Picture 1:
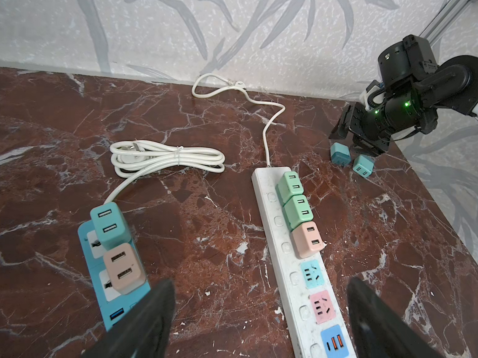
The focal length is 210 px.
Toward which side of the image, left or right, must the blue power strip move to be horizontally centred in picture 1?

right

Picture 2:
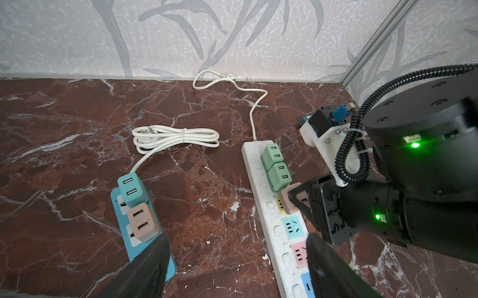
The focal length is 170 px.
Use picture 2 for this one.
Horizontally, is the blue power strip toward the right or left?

left

